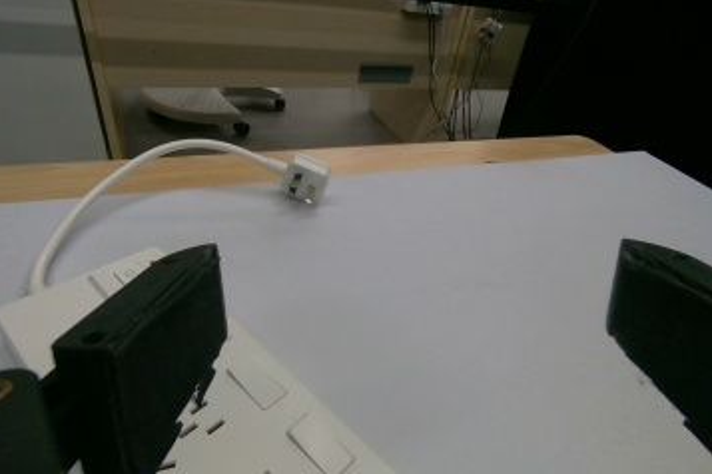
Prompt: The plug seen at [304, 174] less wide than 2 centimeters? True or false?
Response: False.

